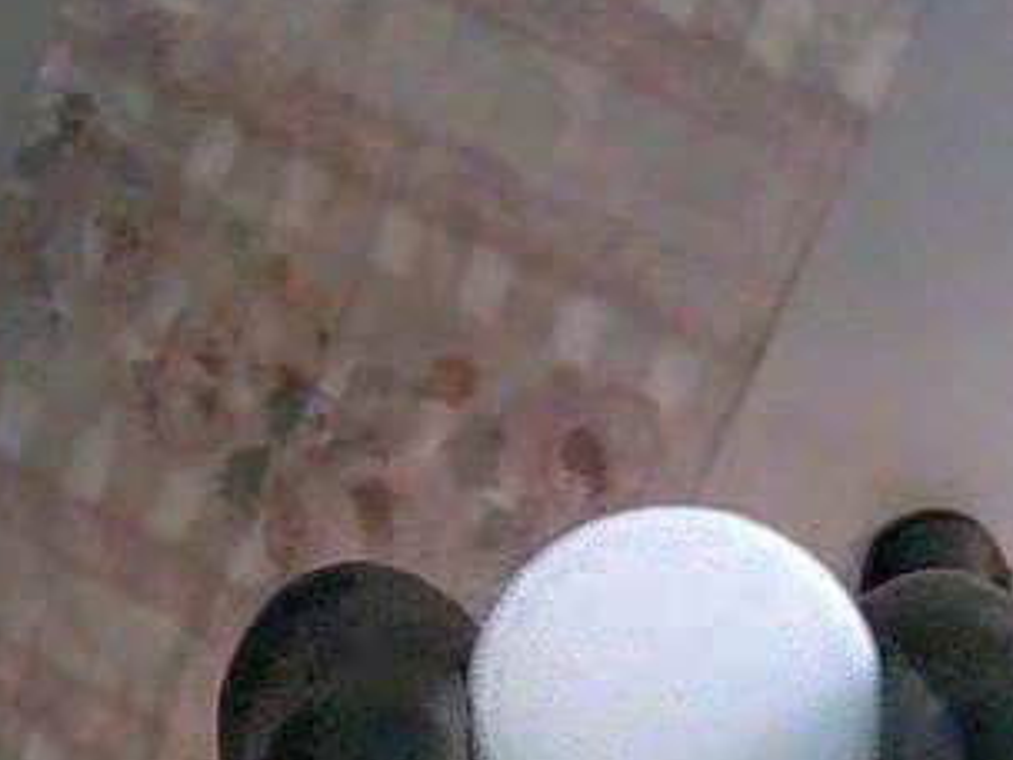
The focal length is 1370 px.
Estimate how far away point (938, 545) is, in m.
0.627
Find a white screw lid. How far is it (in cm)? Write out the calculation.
Pixel: (674, 671)
Endpoints: (474, 726), (878, 726)
Size in pixels = 878 - 474 = 404 px
Actual size ~ 2.6 cm
Depth = focal length * actual size / size in pixels = 1370 * 2.6 / 404 = 8.8 cm
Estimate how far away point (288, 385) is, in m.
0.701
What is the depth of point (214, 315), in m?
0.702
